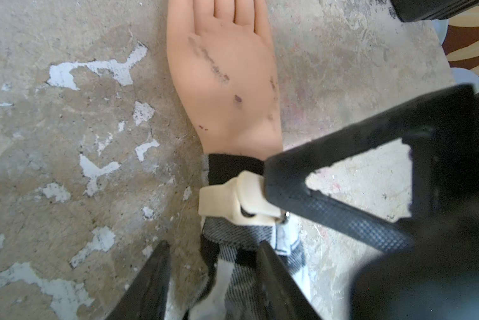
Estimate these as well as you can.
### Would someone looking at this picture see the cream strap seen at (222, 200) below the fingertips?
no

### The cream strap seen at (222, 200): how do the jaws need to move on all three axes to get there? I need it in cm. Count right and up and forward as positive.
[0.4, 1.3, 1.8]

